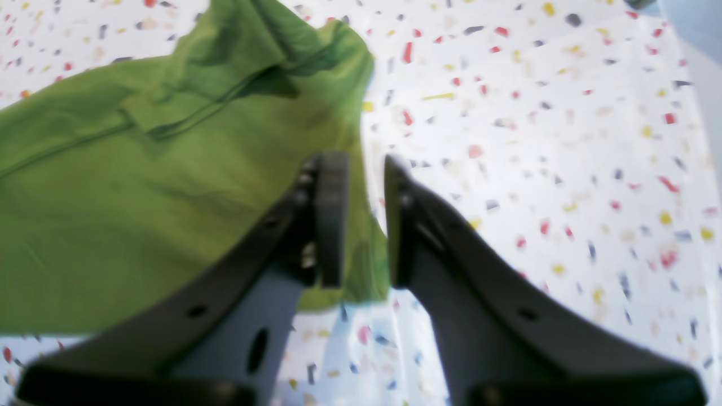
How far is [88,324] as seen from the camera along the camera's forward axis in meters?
0.24

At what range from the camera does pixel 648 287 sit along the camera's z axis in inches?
9.50

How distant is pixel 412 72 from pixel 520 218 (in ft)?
0.49

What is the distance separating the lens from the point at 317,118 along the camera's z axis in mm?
258

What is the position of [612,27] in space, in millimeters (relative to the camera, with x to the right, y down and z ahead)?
(221, -155, 270)

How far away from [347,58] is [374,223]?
0.461 ft

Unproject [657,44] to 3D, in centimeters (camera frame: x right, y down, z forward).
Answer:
(26.1, -14.0, 26.8)

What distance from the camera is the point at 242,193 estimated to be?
0.25 metres

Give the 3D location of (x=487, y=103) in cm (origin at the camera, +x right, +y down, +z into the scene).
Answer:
(10.6, -8.4, 26.1)

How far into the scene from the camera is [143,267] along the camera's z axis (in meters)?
0.24

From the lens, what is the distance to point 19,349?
0.24 m

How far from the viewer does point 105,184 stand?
0.25 metres

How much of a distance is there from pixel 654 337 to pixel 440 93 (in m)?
0.26

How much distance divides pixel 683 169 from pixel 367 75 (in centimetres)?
27.6

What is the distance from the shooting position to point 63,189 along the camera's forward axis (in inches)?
9.92

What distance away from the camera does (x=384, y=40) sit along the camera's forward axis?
0.27 meters

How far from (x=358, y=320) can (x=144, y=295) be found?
0.17 metres

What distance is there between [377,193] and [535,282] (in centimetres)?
14.3
